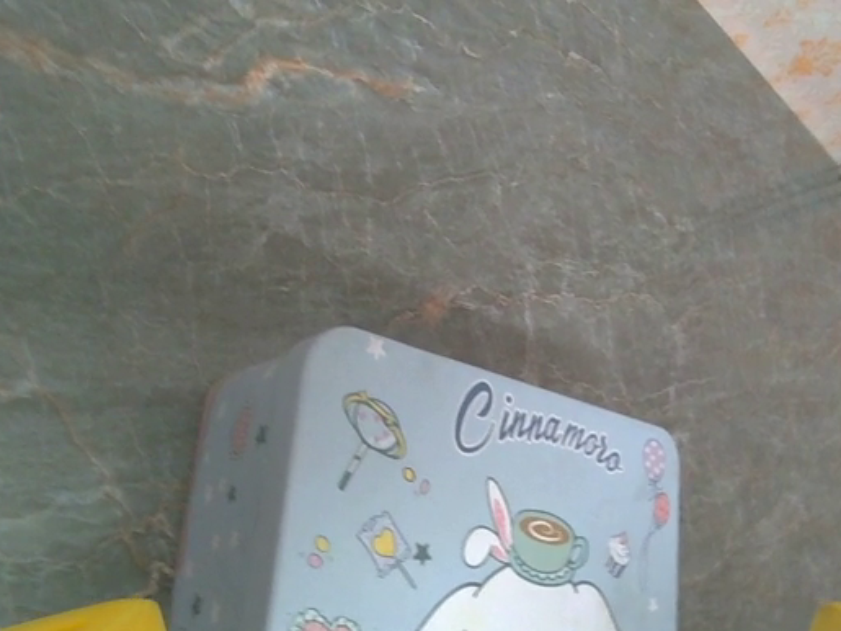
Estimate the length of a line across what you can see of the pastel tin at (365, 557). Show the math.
True size ≈ 18.1 cm
Edge pixels: (181, 554), (676, 563)
Apparent size = √((676 - 181)² + (563 - 554)²) = 495 px
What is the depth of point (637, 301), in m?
0.402
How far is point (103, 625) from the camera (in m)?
0.081
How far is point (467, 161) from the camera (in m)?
0.314
